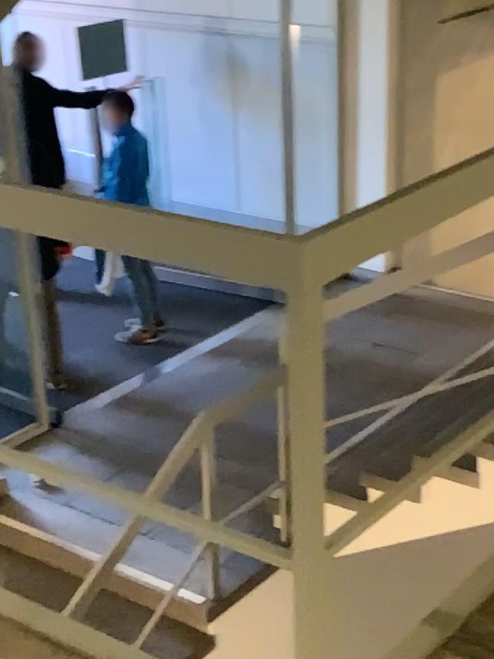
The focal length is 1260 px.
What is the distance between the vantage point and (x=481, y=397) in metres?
2.67

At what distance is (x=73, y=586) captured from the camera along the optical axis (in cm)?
246

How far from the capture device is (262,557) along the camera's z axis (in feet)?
7.22

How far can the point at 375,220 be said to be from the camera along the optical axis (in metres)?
1.98

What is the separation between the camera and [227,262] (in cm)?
196

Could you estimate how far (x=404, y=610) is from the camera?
2.41 meters

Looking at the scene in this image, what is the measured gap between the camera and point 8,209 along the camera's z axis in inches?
89.8
